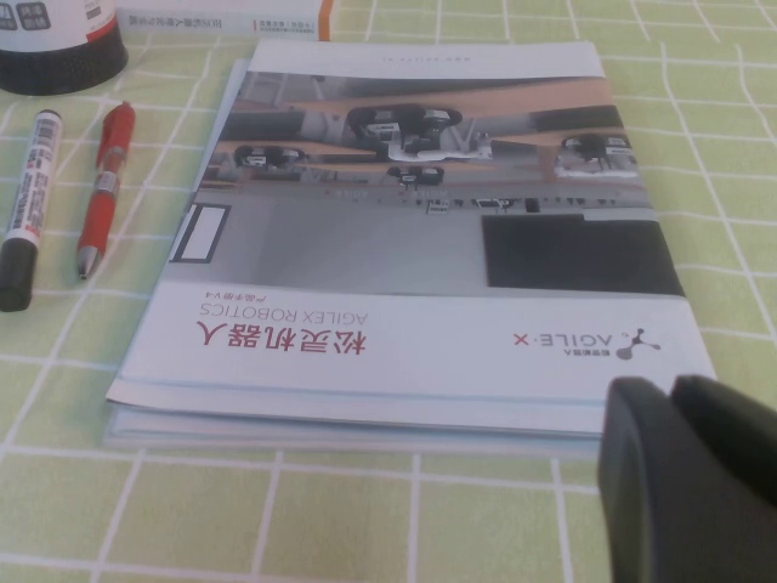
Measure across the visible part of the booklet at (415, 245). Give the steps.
Real size ≈ 21.1 cm
Endpoints: (173, 242), (667, 249)
Size in the image = √((667 - 173)² + (249 - 242)²) = 494 px
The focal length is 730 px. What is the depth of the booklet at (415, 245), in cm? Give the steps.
Distance = focal length × real size / size in the image = 730 × 21.1 / 494 = 31.2 cm
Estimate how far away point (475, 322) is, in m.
0.286
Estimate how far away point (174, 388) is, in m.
0.260
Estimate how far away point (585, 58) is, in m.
0.444
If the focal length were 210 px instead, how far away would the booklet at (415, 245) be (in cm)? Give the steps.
Distance = focal length × real size / size in the image = 210 × 21.1 / 494 = 9.0 cm
